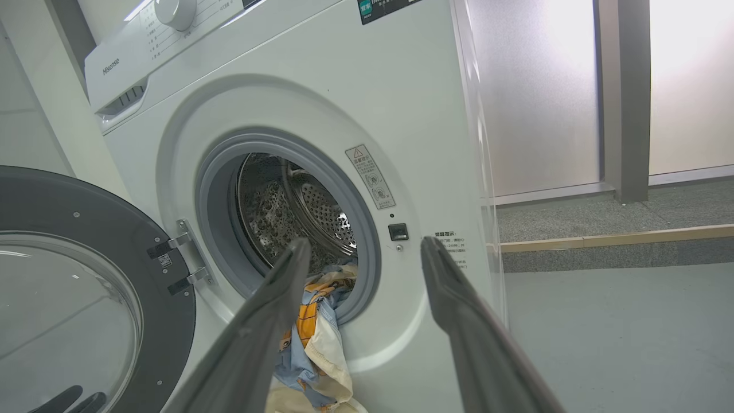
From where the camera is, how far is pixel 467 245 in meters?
0.29

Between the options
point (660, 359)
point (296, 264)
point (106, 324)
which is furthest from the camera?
point (660, 359)

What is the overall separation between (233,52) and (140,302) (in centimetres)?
39.5

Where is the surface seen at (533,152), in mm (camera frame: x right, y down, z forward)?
(620, -192, 1021)

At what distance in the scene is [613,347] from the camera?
0.59 m

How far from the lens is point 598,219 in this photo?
84.7 cm

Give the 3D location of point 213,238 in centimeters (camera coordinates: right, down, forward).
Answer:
(-25.9, 5.7, 48.3)

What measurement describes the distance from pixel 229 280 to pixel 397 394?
343 millimetres

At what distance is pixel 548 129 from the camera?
0.98 metres

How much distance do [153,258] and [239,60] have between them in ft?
1.14

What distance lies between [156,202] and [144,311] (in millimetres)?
177

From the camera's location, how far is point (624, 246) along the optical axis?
2.487 ft

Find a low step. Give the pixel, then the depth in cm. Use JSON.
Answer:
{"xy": [620, 237], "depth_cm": 75.6}

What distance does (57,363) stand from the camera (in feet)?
1.14

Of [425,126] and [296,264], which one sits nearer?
[296,264]

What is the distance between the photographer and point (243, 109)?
1.176ft

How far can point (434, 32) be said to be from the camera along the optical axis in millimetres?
235
